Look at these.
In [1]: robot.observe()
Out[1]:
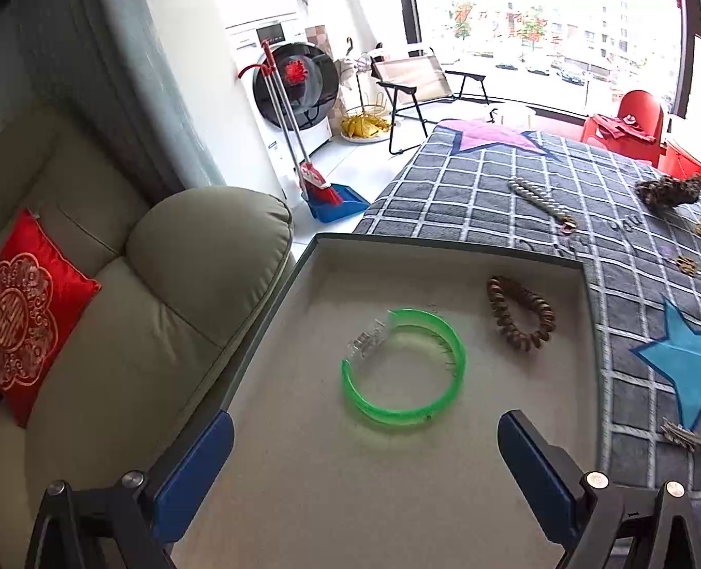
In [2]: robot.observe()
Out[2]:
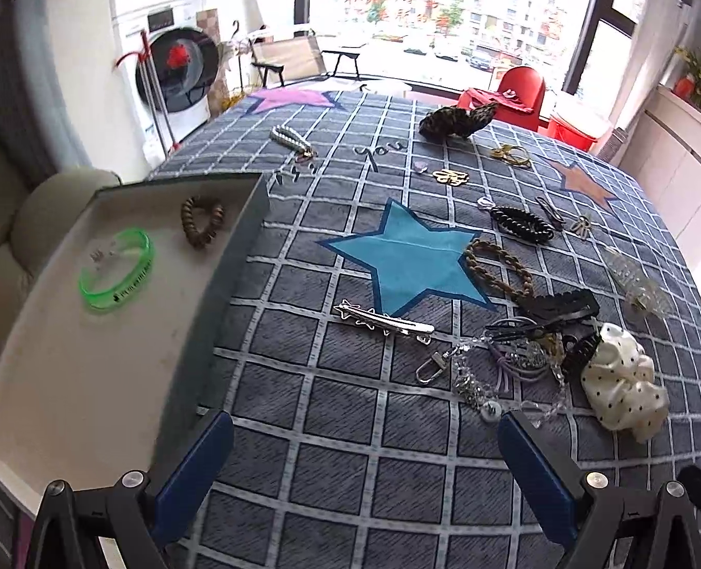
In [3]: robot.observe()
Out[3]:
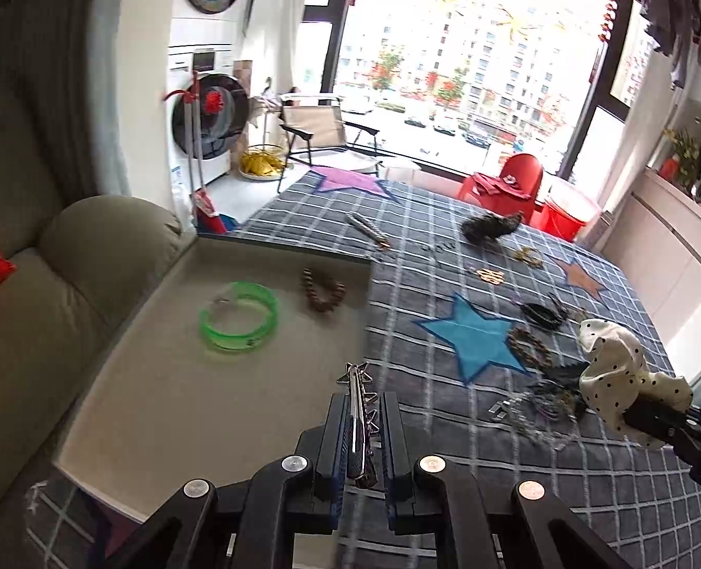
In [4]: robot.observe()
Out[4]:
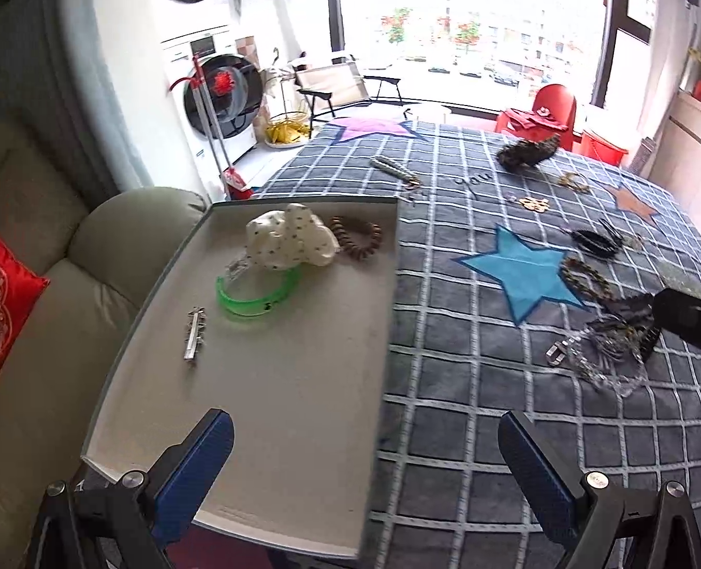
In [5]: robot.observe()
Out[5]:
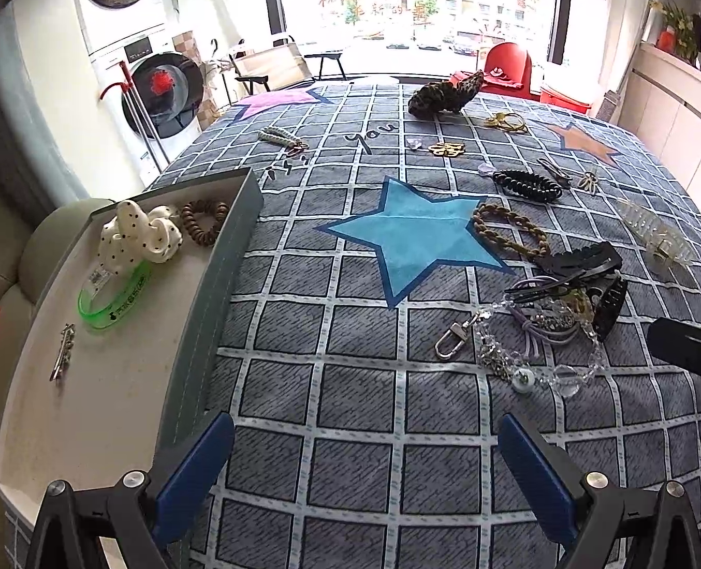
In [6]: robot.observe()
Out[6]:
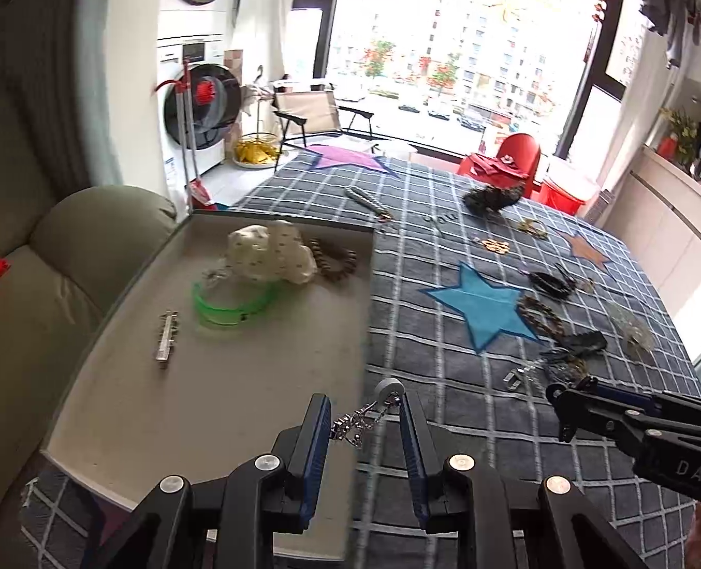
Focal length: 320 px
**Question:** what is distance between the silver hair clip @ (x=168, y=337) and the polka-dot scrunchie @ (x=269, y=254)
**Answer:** 10.8 cm

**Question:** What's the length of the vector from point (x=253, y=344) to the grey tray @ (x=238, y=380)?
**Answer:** 3.4 cm

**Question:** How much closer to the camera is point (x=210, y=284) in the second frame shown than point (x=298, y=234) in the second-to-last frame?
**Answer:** 5.7 cm

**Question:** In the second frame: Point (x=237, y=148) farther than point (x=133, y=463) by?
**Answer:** 21.9 cm

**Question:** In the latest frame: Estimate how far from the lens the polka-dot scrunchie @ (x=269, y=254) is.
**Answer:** 26.0 cm

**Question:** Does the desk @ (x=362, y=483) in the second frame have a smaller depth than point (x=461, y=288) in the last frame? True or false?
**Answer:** true

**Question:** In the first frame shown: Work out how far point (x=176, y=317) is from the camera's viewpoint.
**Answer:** 40.3 cm

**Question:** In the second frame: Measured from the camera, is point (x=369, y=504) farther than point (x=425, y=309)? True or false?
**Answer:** false

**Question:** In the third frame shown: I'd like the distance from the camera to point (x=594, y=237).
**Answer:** 168.3 cm

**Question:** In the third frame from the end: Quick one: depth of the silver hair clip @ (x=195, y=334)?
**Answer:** 24.1 cm

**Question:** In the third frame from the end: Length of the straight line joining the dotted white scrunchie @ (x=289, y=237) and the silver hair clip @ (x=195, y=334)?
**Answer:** 11.1 cm

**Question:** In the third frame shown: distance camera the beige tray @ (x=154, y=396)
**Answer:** 21.5 cm

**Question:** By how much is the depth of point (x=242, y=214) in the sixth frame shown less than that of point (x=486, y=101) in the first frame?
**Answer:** 97.5 cm

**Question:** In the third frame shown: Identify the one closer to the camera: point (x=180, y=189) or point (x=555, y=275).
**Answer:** point (x=555, y=275)

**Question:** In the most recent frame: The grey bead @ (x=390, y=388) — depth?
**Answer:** 12.8 cm

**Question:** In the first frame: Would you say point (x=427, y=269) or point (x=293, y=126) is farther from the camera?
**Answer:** point (x=293, y=126)

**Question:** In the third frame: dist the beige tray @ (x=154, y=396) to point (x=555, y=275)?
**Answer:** 58.6 cm

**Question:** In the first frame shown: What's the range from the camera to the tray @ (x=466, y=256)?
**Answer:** 21.7 cm

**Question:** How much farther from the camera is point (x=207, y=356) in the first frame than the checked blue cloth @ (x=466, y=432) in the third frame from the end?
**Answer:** 23.3 cm

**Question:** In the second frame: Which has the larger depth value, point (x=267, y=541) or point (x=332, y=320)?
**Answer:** point (x=332, y=320)

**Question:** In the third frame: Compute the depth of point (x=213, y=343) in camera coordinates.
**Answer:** 26.5 cm

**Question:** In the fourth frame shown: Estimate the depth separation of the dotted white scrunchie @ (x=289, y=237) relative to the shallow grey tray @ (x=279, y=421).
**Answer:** 5.8 cm

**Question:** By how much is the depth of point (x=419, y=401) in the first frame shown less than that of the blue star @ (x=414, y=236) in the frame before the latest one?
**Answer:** 4.2 cm

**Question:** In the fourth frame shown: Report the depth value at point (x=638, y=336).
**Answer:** 19.5 cm

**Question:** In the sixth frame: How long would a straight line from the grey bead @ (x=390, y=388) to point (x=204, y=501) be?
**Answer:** 8.8 cm

